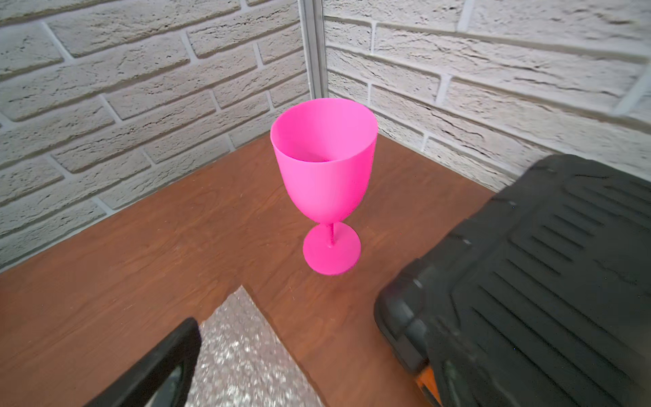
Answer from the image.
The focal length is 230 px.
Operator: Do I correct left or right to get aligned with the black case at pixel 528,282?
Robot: right
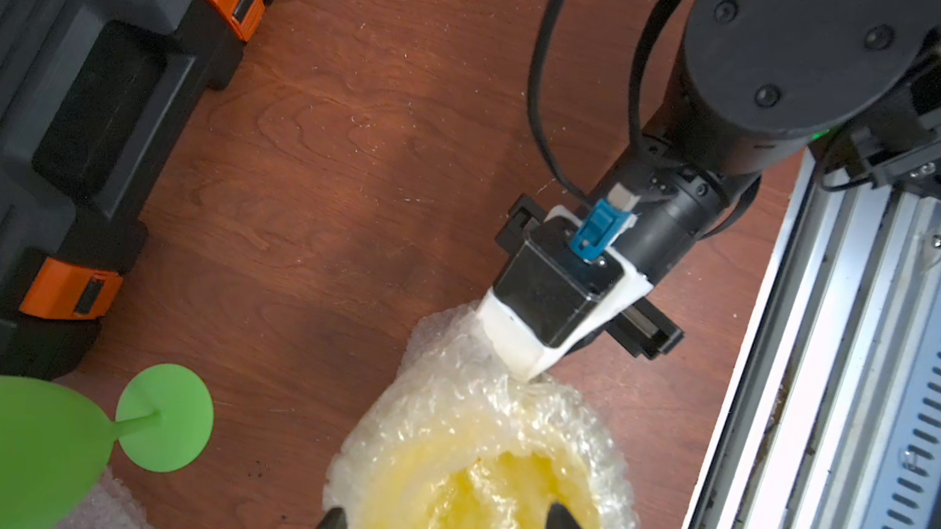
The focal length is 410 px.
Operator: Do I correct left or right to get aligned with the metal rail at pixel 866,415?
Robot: right
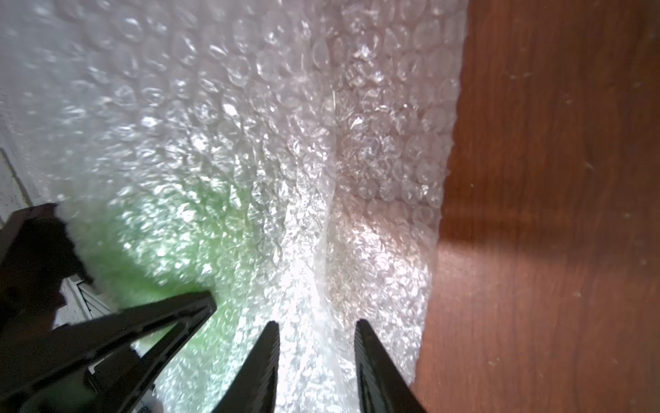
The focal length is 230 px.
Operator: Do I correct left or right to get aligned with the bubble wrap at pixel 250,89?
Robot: left
